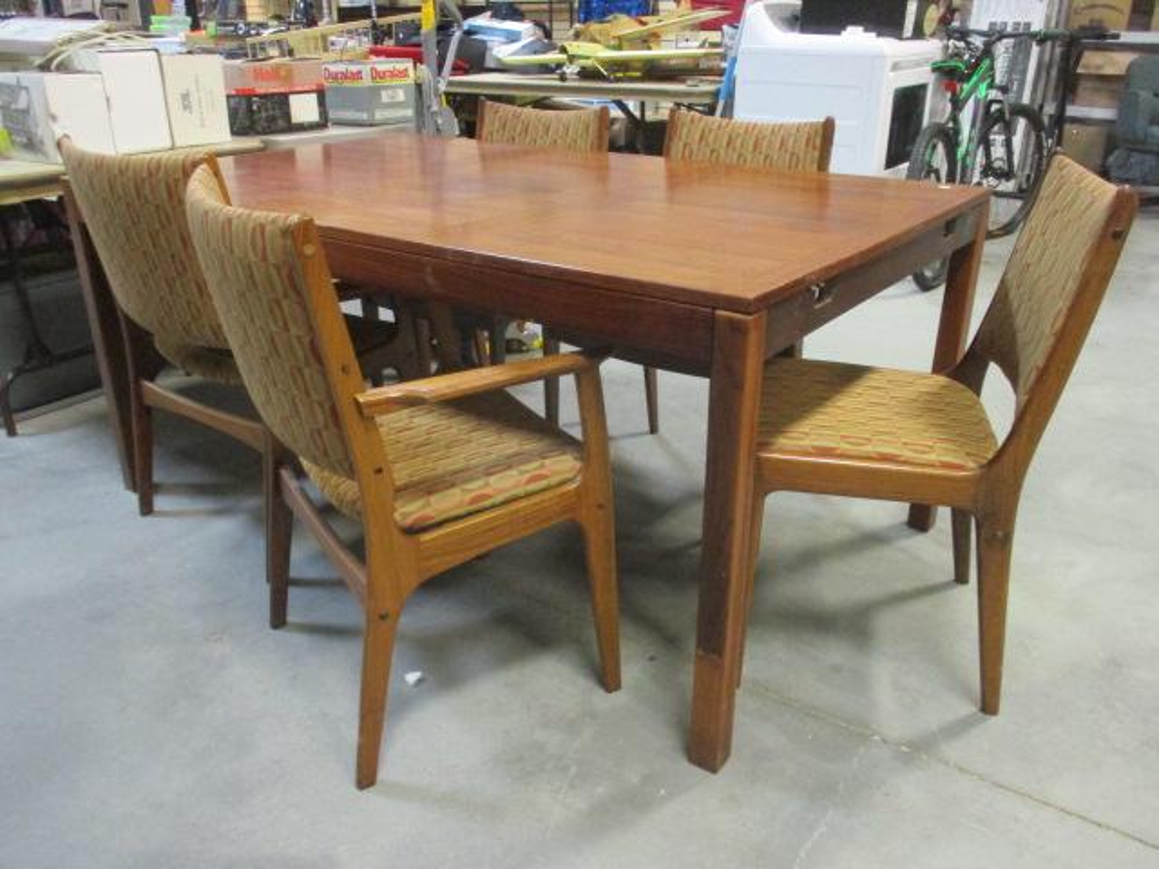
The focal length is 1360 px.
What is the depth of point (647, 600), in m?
2.802
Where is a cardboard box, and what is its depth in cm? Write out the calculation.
Location: (136, 100)
Edge pixels: (124, 51), (147, 149)
Size in pixels = √((147 − 124)² + (149 − 51)²) = 101 px
Actual size ≈ 26.6 cm
Depth = focal length × actual size / size in pixels = 1360 × 26.6 / 101 = 358.2 cm
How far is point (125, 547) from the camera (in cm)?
301.4
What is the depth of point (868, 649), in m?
2.642
